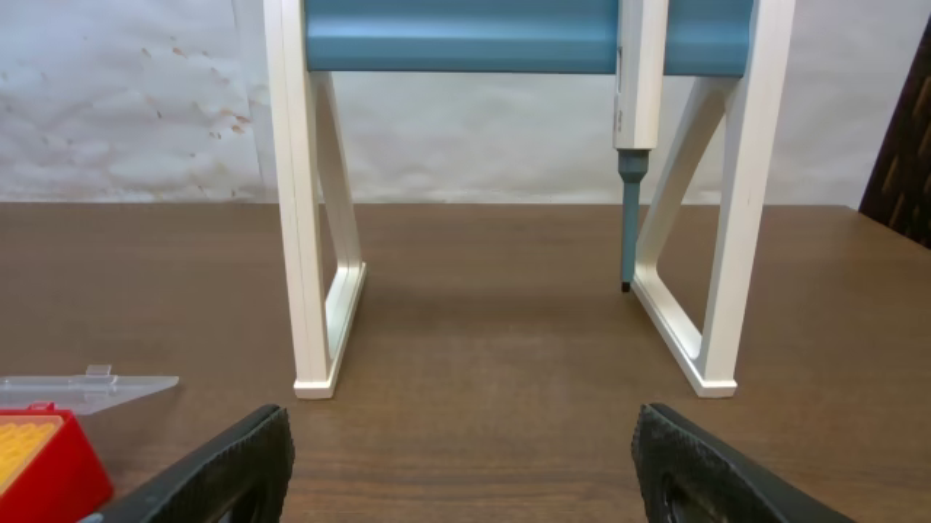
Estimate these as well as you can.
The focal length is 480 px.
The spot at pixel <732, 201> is 0.137 m above the work surface.
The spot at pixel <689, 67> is 0.210 m above the work surface.
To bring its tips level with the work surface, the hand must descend 0.172 m.
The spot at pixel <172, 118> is 0.106 m above the work surface.
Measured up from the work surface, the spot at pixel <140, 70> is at 0.158 m.
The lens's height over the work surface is 0.249 m.
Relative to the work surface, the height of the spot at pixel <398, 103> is 0.124 m.
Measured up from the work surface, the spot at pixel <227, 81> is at 0.148 m.
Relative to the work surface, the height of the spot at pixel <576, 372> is 0.000 m.
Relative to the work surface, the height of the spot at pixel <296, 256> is 0.101 m.
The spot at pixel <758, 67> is 0.211 m above the work surface.
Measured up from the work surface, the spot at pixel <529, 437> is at 0.000 m.
